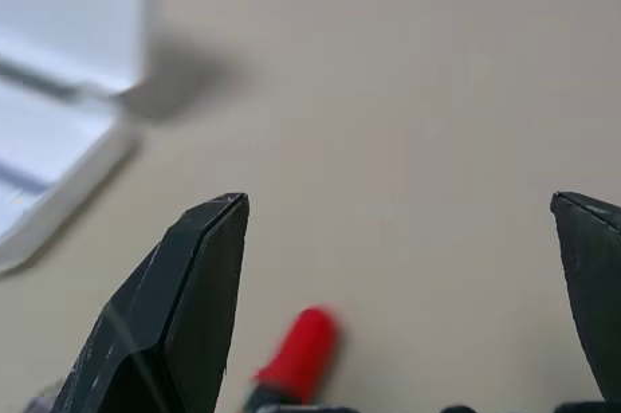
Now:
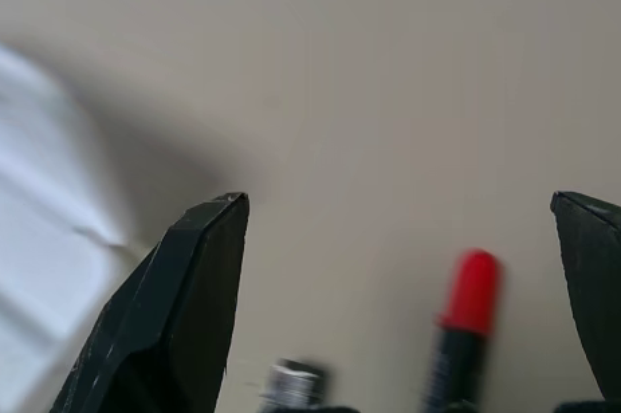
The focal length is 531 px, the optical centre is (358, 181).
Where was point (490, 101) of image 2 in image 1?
[366, 165]
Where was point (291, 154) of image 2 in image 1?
[144, 169]
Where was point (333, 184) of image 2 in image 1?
[178, 207]
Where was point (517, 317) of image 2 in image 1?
[337, 386]
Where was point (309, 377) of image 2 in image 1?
hidden
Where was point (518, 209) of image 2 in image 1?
[367, 273]
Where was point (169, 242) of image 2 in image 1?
on the gripper
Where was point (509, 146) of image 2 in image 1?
[373, 210]
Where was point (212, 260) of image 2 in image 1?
on the gripper
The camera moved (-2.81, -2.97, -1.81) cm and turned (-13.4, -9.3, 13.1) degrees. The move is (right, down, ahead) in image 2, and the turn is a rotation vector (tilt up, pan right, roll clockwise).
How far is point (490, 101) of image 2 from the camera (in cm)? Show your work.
In image 1: (366, 165)
Lens distortion: small
Corrected for the turn = (366, 165) rotated by (13.4, 9.3, -13.1) degrees = (436, 25)
Shift in y = 25 - 101 = -76 px
Pixels from centre = 25 - 181 = -156 px
Depth = (focal length · move down - pixels from centre · move ahead) / shift = (531 · (-2.97) - (-156) · (-1.81)) / (-76) = (-1577.07 - 282.36) / (-76) = -1859.43 / (-76) = 24.5 cm
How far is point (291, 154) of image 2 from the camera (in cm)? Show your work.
In image 1: (144, 169)
Lens distortion: small
Corrected for the turn = (144, 169) rotated by (13.4, 9.3, -13.1) degrees = (224, 85)
Shift in y = 85 - 154 = -69 px
Pixels from centre = 85 - 181 = -96 px
Depth = (focal length · move down - pixels from centre · move ahead) / shift = (531 · (-2.97) - (-96) · (-1.81)) / (-69) = (-1577.07 - 173.76) / (-69) = -1750.83 / (-69) = 25.4 cm
